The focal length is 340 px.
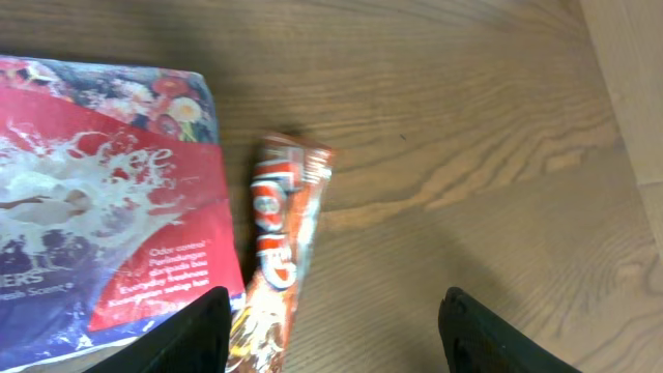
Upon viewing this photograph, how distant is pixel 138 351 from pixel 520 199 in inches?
15.90

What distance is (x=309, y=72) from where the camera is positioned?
266 millimetres

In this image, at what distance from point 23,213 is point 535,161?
46.4cm

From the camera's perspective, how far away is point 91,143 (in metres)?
0.14

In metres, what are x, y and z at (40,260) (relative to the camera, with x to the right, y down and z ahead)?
(-0.106, 0.026, 0.120)

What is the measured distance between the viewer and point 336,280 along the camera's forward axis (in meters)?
0.24

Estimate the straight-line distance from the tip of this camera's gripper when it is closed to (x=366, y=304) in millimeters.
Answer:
170

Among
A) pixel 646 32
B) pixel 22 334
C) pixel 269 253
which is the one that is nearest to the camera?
pixel 22 334

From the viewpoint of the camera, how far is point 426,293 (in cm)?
28.6

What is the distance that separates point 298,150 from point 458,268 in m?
0.19

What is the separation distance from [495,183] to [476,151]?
0.04m

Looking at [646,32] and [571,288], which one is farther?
[646,32]

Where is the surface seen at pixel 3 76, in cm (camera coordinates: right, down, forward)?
(-12.6, -4.2, 12.7)

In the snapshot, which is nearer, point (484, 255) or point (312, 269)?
point (312, 269)

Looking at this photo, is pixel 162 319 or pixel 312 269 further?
pixel 312 269

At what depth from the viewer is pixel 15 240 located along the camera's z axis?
0.385 feet

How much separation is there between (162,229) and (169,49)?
5.27 inches

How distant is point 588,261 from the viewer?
43.5 cm

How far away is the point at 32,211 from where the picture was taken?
0.396ft

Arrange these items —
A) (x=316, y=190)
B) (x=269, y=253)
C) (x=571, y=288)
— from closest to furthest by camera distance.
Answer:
(x=269, y=253)
(x=316, y=190)
(x=571, y=288)

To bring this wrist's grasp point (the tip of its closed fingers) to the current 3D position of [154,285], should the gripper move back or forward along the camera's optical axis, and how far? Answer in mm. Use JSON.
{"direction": "forward", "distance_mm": 43}

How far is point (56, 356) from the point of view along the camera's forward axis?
126 mm

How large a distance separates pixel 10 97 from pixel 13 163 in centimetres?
2.6

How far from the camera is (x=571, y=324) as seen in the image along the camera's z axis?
0.39m

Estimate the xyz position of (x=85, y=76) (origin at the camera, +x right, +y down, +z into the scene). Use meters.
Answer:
(-0.105, -0.047, 0.141)

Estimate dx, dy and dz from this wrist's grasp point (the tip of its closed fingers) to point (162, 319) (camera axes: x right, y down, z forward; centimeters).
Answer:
(-7.1, 2.2, 4.5)

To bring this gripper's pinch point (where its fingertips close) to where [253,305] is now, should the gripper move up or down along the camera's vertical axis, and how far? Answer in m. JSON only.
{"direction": "down", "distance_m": 0.030}
